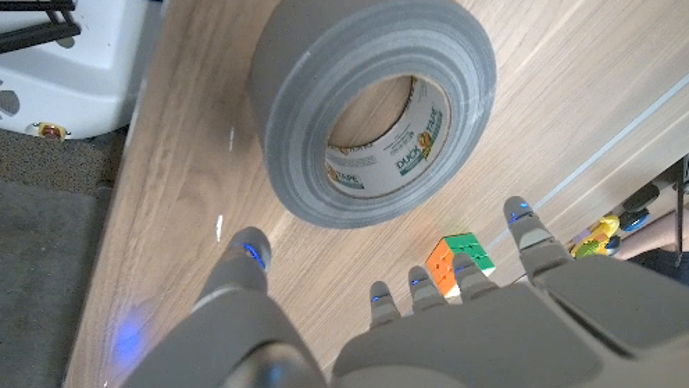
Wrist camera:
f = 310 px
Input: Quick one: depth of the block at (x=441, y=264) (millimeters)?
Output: The depth is 399 mm.
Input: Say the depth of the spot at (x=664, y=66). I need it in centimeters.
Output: Around 30.5 cm.
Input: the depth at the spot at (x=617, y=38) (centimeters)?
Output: The spot at (x=617, y=38) sits about 25.7 cm away.
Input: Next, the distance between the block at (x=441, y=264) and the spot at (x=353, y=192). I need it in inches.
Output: 9.7 in
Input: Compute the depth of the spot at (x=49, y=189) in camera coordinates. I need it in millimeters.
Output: Approximately 1062 mm.
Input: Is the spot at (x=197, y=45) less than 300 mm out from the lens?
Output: Yes
